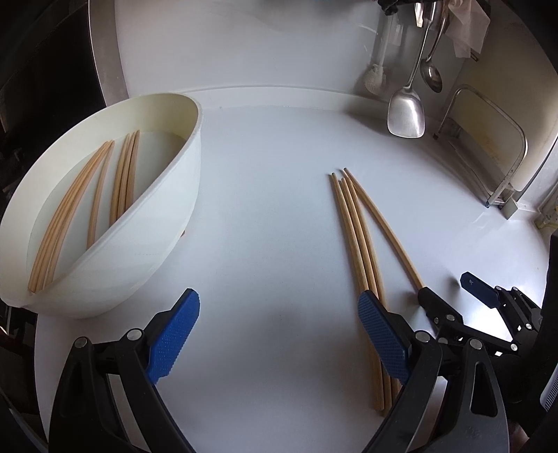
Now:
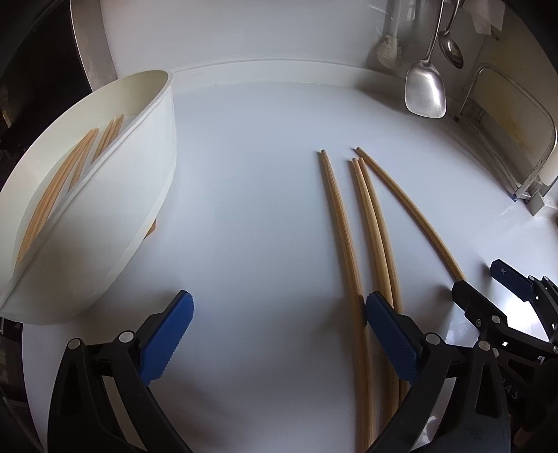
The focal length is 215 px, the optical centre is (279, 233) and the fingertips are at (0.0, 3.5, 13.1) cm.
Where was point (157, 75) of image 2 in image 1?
[178, 99]
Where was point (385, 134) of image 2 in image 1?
[368, 156]
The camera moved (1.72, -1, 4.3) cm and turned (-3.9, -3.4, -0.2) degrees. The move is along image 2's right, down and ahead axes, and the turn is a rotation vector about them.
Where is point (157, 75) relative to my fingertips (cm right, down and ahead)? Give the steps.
Same point in image 1: (178, 99)
Lens distortion: too large to triangulate
Estimated depth ≈ 14.1 cm
Right of the camera ≈ -11.9 cm
Down from the camera ≈ -15.5 cm
From the fingertips = (right, down, depth) - fingertips = (-11.9, -15.5, 14.1) - (0.0, 3.5, 13.1) = (-11.9, -19.0, 1.0) cm
If I closed now, would that point be between the fingertips? no
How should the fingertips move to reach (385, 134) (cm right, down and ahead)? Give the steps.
Same point in image 1: (368, 156)
Lens distortion: too large to triangulate
Estimated depth ≈ 21.2 cm
Right of the camera ≈ 12.6 cm
Down from the camera ≈ -11.8 cm
From the fingertips = (right, down, depth) - fingertips = (12.6, -11.8, 21.2) - (0.0, 3.5, 13.1) = (12.6, -15.3, 8.1) cm
If I closed now, would that point be between the fingertips? no
